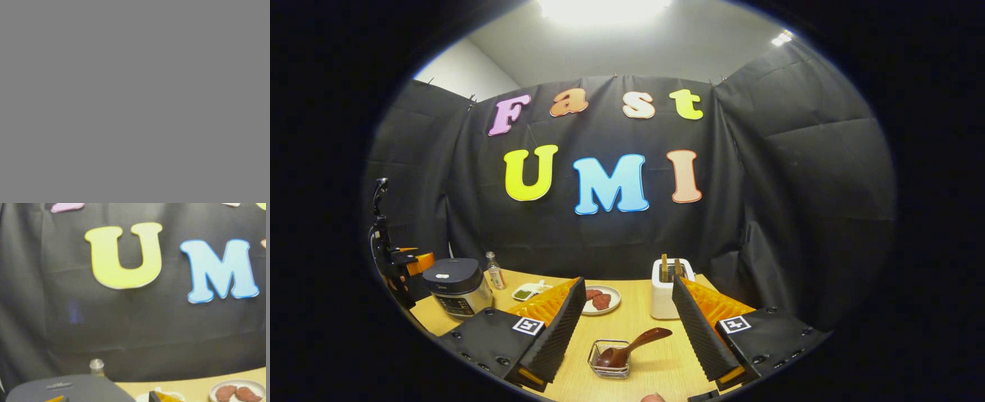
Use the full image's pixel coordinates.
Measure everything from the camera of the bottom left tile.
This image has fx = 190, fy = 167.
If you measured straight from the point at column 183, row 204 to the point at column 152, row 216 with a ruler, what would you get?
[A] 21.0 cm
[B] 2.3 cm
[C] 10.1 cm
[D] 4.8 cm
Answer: [A] 21.0 cm
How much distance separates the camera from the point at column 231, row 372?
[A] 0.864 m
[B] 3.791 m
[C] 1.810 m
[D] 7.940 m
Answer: [A] 0.864 m
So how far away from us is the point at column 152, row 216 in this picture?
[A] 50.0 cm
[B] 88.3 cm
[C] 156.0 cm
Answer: [B] 88.3 cm
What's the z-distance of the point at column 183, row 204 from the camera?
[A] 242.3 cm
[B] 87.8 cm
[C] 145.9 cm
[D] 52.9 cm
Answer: [B] 87.8 cm
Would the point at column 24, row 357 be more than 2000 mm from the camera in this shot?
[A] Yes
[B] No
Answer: [B] No
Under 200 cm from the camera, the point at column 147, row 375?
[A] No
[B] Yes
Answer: [B] Yes
